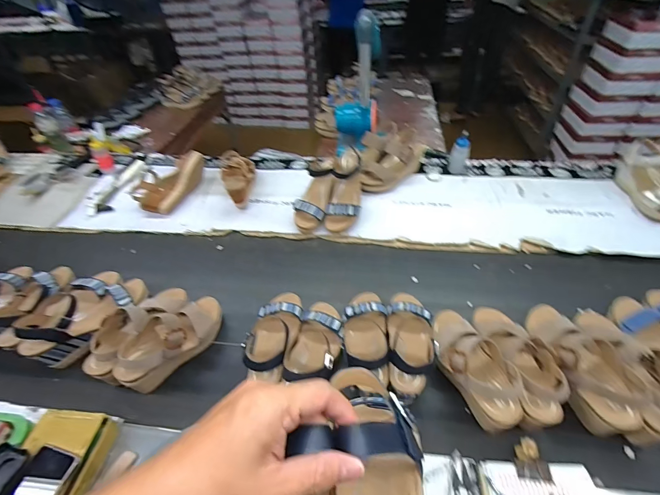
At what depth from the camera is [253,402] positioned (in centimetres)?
20.0

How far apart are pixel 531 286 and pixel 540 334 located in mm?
187

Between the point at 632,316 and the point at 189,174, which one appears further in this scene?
the point at 189,174

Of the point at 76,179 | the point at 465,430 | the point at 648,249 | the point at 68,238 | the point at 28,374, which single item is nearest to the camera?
the point at 465,430

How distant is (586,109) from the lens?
211.3 centimetres

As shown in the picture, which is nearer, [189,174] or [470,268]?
[470,268]

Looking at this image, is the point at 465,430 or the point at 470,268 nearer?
the point at 465,430

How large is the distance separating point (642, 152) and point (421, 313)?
840mm

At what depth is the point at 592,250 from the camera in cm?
86.4

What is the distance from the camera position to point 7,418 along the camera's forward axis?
22.63 inches

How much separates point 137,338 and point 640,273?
3.709ft

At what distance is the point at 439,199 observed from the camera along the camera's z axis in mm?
1058

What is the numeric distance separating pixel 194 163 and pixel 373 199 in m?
0.595

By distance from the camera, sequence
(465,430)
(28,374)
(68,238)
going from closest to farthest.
1. (465,430)
2. (28,374)
3. (68,238)

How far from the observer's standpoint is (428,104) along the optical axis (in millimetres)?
1736

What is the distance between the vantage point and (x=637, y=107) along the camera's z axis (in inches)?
78.17

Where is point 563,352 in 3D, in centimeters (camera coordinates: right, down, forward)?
(39.4, 17.7, 58.2)

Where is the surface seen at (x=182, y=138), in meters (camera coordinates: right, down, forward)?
(-0.721, -0.531, 1.686)

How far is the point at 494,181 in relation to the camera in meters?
1.108

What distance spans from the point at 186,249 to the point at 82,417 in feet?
1.541

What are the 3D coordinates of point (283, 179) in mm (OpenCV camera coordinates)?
(-159, -237, 1192)

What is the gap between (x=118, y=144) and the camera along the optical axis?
4.891 ft

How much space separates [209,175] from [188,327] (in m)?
0.649
